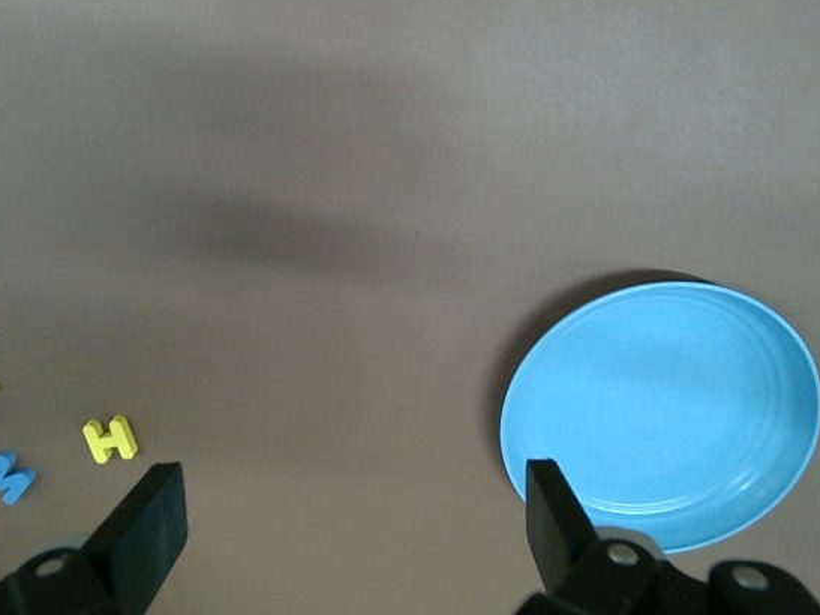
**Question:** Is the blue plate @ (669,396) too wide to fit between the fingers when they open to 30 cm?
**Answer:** No.

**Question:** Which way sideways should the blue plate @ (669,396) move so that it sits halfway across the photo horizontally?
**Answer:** left

